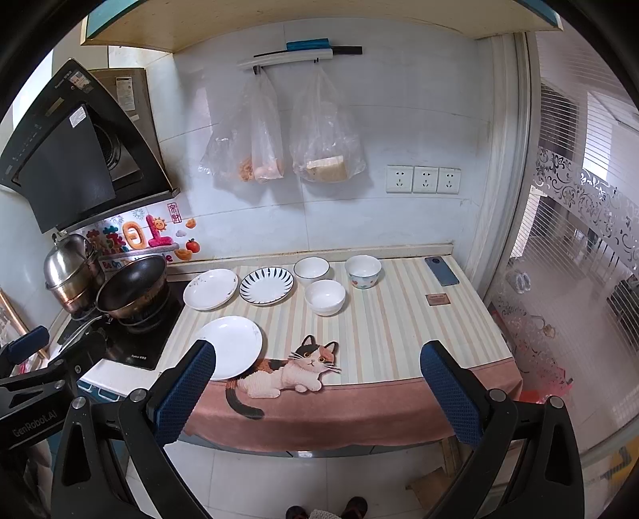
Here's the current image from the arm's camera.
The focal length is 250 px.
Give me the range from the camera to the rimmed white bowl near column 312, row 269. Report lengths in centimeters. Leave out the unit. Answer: 80.6
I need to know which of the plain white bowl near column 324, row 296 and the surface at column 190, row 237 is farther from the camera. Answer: surface at column 190, row 237
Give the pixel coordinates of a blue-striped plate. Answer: column 266, row 286
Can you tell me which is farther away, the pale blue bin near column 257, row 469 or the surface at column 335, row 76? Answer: can't see any pale blue bin
